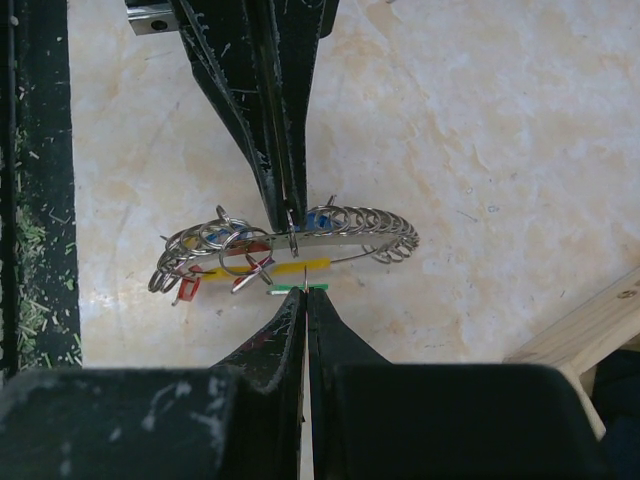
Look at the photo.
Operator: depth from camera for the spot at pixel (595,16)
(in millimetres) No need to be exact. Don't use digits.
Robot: three hundred eighty-six millimetres
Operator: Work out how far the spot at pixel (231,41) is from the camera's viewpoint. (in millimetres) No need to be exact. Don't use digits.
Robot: one hundred seven millimetres
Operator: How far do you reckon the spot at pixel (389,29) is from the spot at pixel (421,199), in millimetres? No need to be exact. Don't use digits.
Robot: one hundred fifty millimetres
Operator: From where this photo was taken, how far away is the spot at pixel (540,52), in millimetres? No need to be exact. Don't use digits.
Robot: three hundred sixty-two millimetres
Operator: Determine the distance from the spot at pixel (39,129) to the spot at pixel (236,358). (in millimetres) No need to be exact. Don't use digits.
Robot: two hundred eighty millimetres
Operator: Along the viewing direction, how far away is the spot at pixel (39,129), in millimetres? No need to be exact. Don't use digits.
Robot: two hundred seventy-one millimetres
